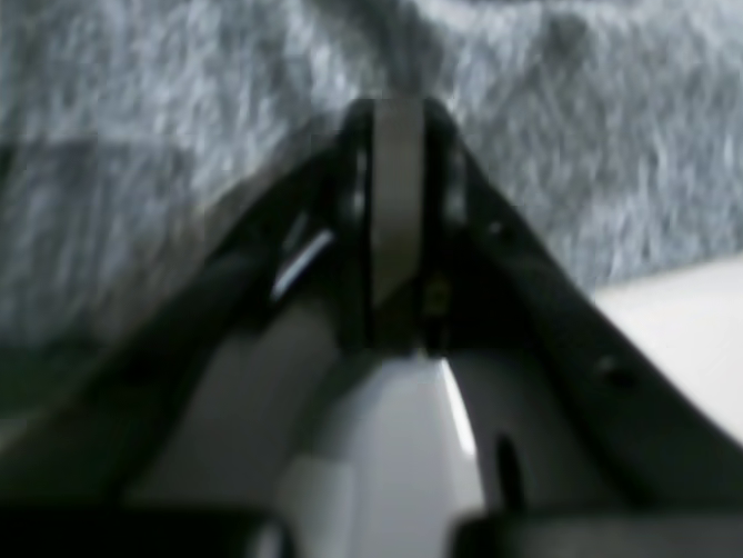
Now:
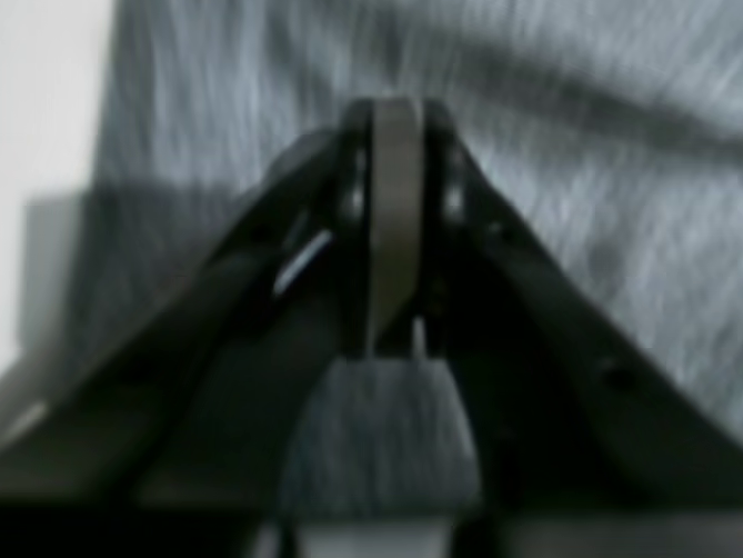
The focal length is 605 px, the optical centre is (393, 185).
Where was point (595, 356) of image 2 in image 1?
on the gripper
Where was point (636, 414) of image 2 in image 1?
on the gripper
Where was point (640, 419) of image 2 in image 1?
on the gripper
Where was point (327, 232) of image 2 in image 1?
on the gripper
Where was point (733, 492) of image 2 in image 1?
on the gripper
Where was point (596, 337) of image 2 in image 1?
on the gripper
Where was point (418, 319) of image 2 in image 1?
on the gripper
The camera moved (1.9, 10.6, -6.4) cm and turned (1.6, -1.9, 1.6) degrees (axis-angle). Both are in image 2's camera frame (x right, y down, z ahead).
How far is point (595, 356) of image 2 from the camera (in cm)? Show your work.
In image 1: it moves with the camera, so can't triangulate
Estimated depth ≈ 6.6 cm
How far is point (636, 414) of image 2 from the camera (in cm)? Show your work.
In image 1: it moves with the camera, so can't triangulate
Estimated depth ≈ 5.9 cm
